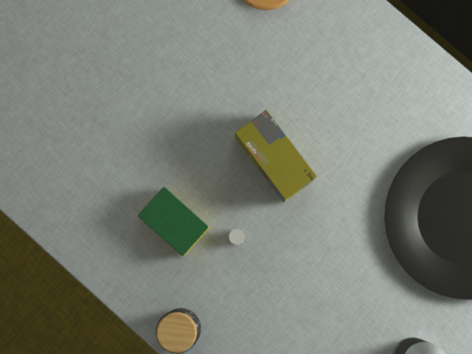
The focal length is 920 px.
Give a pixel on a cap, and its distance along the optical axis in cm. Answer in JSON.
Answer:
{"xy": [237, 237], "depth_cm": 148.4}

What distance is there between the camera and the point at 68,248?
1506 mm

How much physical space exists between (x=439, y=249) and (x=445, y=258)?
1.7cm

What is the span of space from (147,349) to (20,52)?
1.04 metres

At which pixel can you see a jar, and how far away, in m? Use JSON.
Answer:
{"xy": [178, 330], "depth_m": 1.388}

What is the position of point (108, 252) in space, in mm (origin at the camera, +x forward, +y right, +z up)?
(1505, -207, -123)

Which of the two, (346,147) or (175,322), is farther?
(346,147)

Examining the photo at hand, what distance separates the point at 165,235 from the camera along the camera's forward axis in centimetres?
147.1

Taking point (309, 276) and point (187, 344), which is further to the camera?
point (309, 276)

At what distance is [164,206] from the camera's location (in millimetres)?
1476

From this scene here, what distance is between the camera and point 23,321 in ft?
7.73

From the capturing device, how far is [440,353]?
4.451 ft

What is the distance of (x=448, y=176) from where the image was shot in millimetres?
1508

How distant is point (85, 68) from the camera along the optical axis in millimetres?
1534

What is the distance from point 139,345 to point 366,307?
993 mm

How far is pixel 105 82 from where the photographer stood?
5.025 feet

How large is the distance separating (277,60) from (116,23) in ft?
0.90

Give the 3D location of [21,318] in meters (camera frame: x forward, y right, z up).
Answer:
(2.356, -0.546, -0.360)
